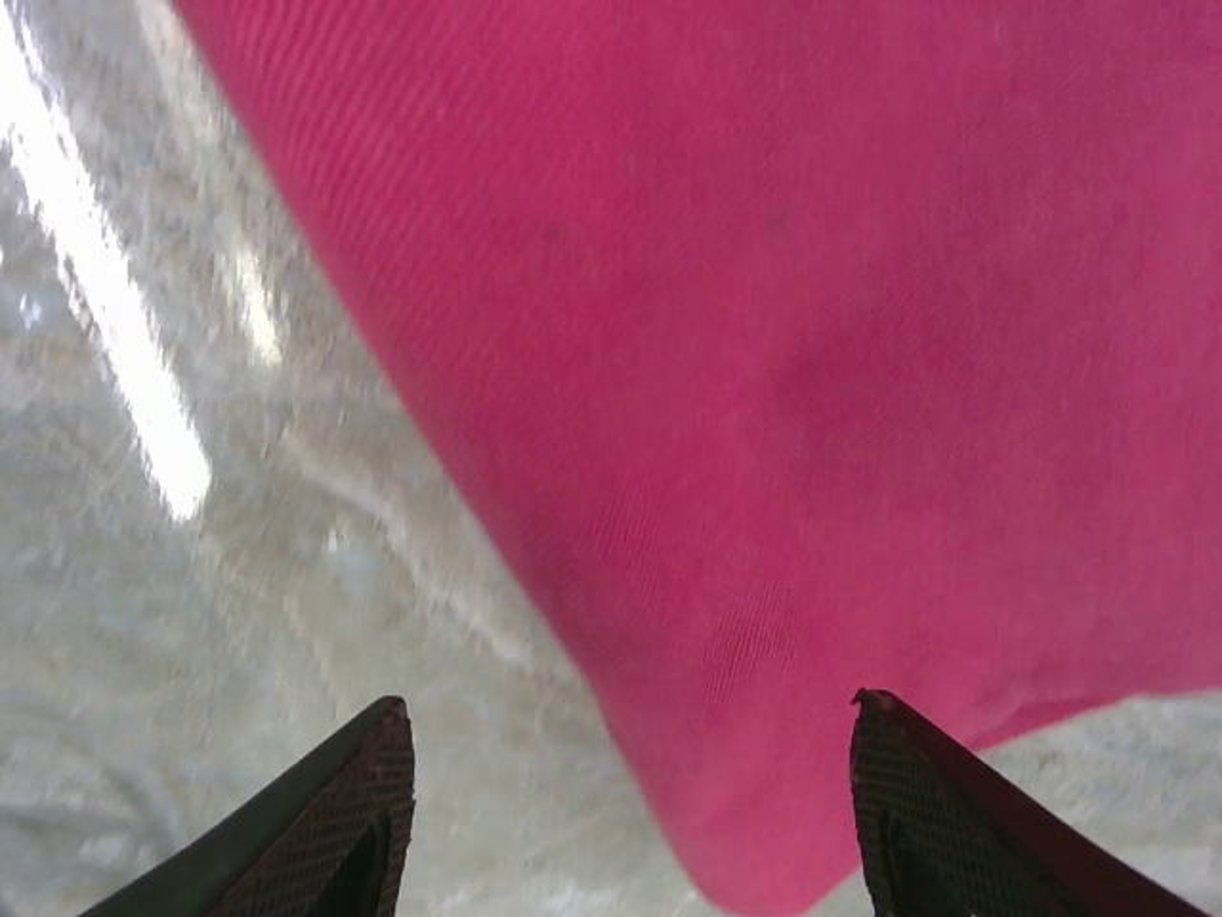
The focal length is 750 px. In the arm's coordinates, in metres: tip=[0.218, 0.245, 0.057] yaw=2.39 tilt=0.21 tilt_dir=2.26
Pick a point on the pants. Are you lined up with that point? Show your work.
Pants: at (802, 344)
Where the gripper would land: (574, 528)
Gap right in the image ≈ 0.041 m
Gap up in the image ≈ 0.032 m
Image right, in the arm's axes = (cos(yaw), sin(yaw)) = (cos(2.39), sin(2.39)) = (-0.731, 0.683)
Image up, in the arm's axes = (-sin(yaw), cos(yaw)) = (-0.683, -0.731)
Move = gap right × image right + gap up × image up = 0.041 × (-0.731, 0.683) + 0.032 × (-0.683, -0.731) = (-0.052, 0.005) m
New position = tip + move = (0.218, 0.245) + (-0.052, 0.005) = (0.166, 0.250) m
Distance to move = √((-0.052)² + 0.005²) = 0.052 m
Lined up (within 0.02 m)? 0.052 ≥ 0.02, so no
